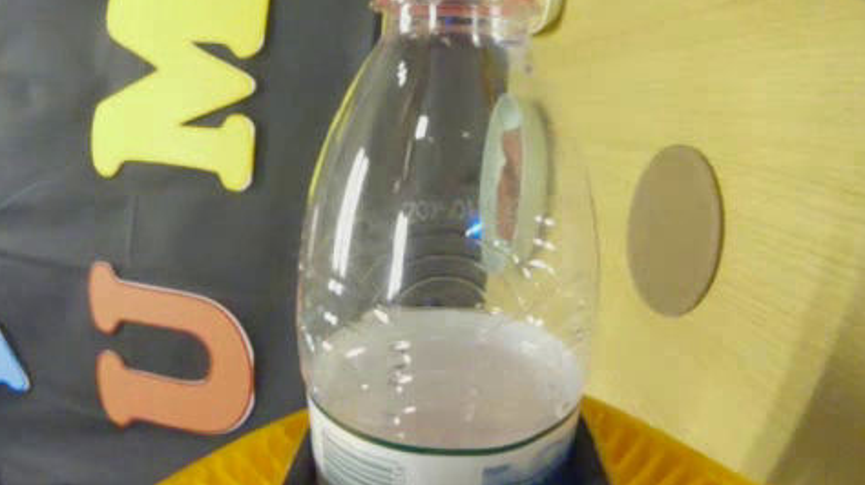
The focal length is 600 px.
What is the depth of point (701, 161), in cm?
34.7
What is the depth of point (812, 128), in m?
0.247
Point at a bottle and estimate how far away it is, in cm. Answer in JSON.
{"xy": [444, 303], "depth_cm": 9.9}
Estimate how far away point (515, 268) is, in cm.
9.9
